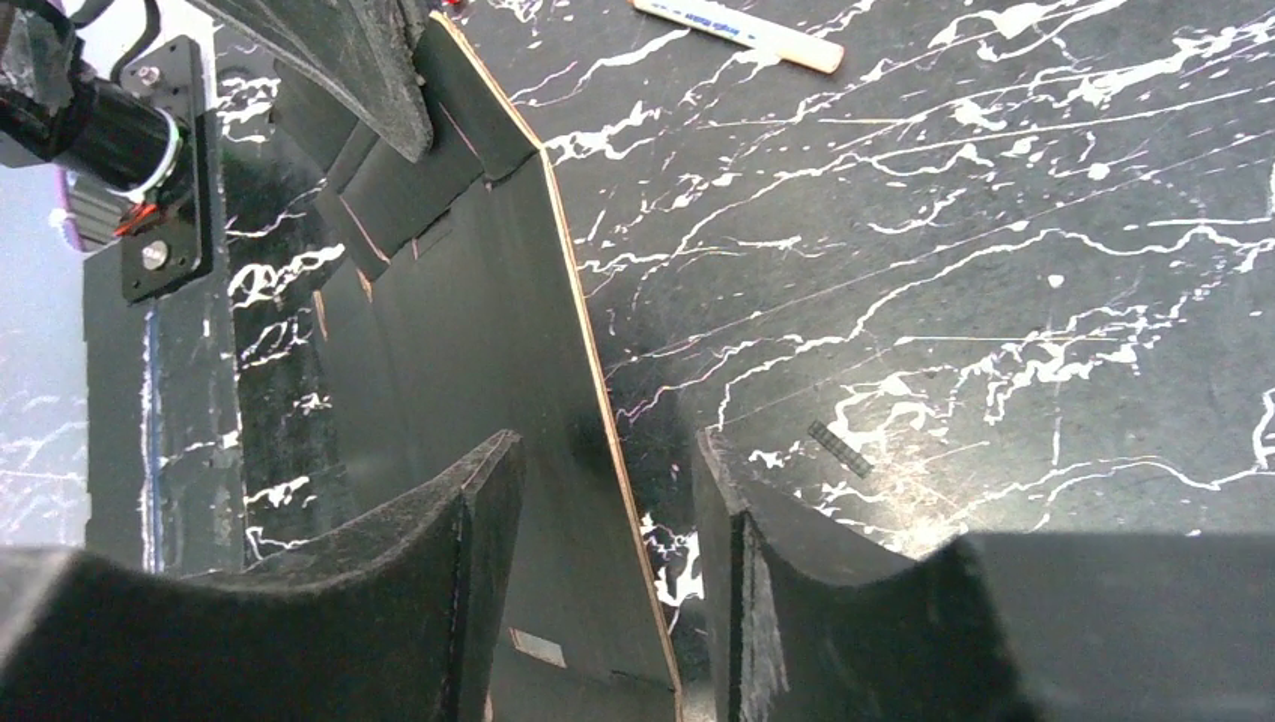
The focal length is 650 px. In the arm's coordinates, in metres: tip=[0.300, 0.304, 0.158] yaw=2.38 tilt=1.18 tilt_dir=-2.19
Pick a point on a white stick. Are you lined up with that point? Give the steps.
White stick: at (803, 48)
Going straight down, the gripper lands at: (604, 444)
Gap right in the picture ~ 0.051 m
Gap up in the picture ~ 0.205 m
Picture right, in the arm's axes = (cos(yaw), sin(yaw)) = (cos(2.38), sin(2.38)) = (-0.724, 0.690)
Picture up, in the arm's axes = (-sin(yaw), cos(yaw)) = (-0.690, -0.724)
Move = gap right * picture right + gap up * picture up = 0.051 * (-0.724, 0.690) + 0.205 * (-0.690, -0.724) = (-0.178, -0.113) m
New position = tip + move = (0.300, 0.304) + (-0.178, -0.113) = (0.122, 0.191) m
Length of the move = sqrt((-0.178)**2 + (-0.113)**2) = 0.211 m
Lined up (within 0.02 m)? 0.211 >= 0.02, so no
